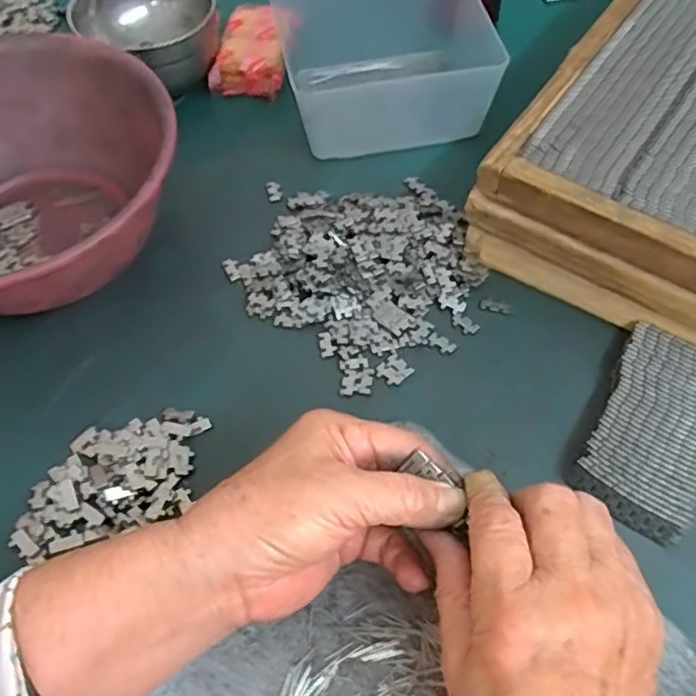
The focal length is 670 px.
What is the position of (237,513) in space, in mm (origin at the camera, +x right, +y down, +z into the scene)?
(-43, 65, 259)

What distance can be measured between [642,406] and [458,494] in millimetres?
154

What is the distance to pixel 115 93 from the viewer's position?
0.48 metres

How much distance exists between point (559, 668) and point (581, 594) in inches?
1.01

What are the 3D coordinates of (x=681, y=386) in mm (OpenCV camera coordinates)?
(194, 22, 381)

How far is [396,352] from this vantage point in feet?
1.38

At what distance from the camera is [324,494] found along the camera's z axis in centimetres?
26.2

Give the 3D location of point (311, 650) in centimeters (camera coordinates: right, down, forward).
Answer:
(-1.7, 14.7, 31.6)

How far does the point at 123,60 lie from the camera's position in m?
0.47

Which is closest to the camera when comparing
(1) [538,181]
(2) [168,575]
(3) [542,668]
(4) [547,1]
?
(3) [542,668]

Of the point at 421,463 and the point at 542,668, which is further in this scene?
the point at 421,463

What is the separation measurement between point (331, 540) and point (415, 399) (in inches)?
5.99

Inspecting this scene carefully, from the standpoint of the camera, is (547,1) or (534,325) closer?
(534,325)

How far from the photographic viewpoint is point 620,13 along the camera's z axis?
1.572ft

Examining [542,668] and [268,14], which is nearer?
[542,668]

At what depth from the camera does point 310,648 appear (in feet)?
1.04

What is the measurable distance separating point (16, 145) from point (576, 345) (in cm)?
41.9

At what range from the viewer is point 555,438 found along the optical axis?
383 mm

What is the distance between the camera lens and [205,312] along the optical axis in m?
0.45

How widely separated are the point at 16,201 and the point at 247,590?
0.38m

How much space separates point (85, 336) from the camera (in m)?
0.44

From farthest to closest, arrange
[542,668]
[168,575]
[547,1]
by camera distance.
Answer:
1. [547,1]
2. [168,575]
3. [542,668]

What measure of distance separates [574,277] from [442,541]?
21.2cm
